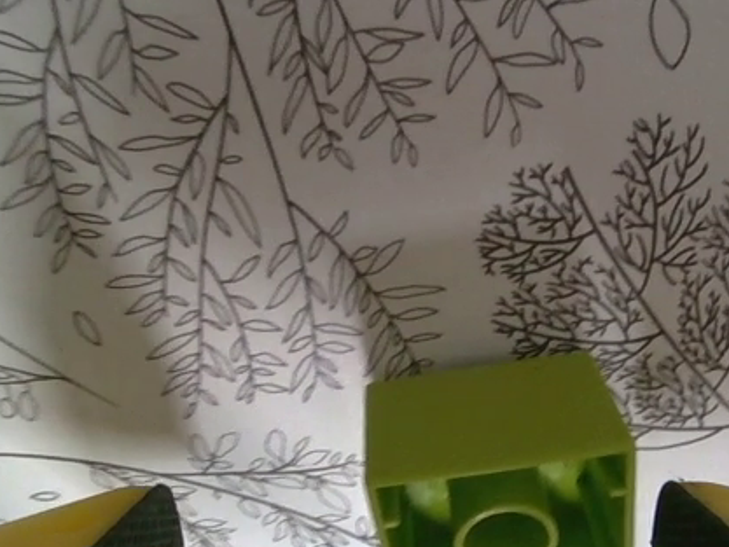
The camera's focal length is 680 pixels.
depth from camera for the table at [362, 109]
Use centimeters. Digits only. 8
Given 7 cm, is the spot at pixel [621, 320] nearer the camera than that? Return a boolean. false
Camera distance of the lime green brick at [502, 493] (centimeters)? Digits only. 8
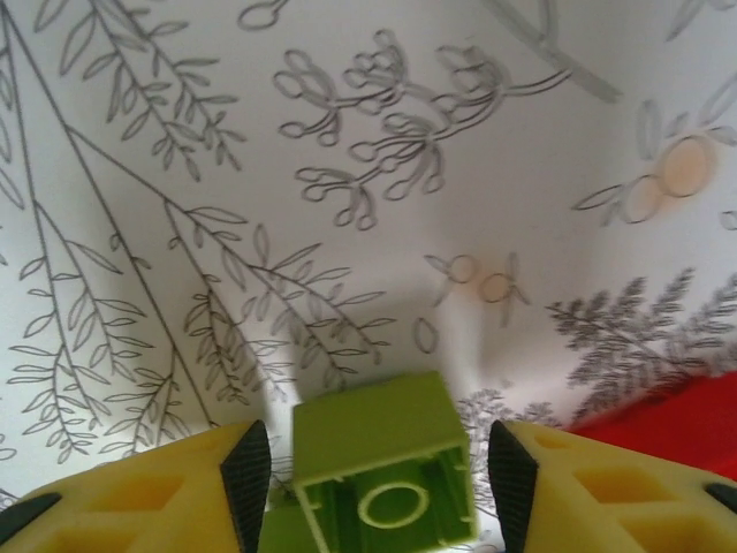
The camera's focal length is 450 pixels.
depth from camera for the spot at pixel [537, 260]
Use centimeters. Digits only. 9
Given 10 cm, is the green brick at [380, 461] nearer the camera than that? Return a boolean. true
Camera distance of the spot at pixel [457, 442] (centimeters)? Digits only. 8
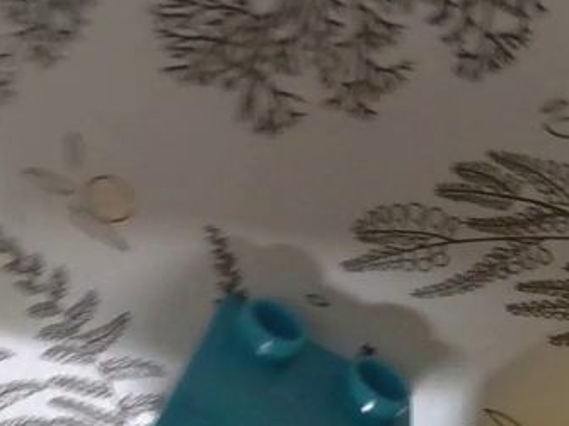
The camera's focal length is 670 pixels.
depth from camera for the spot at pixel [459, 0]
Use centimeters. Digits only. 8
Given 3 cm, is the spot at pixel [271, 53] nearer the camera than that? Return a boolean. false
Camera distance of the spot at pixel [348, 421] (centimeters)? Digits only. 9
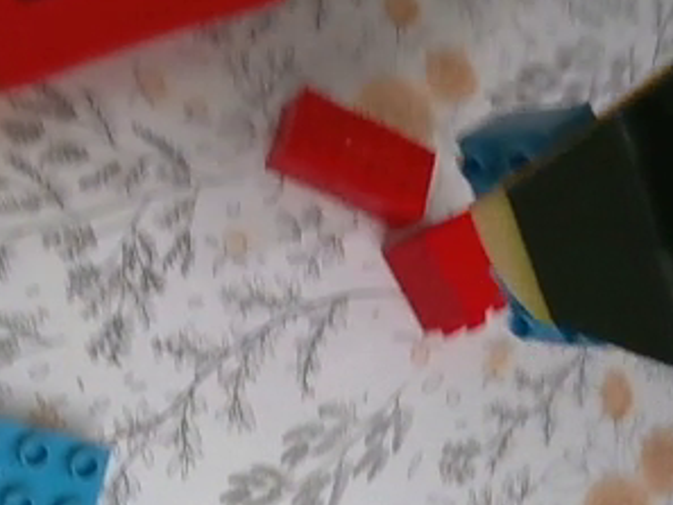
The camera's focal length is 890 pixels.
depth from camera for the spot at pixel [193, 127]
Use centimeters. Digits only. 34
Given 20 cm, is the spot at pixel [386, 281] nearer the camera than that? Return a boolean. false
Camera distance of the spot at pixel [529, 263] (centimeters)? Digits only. 21
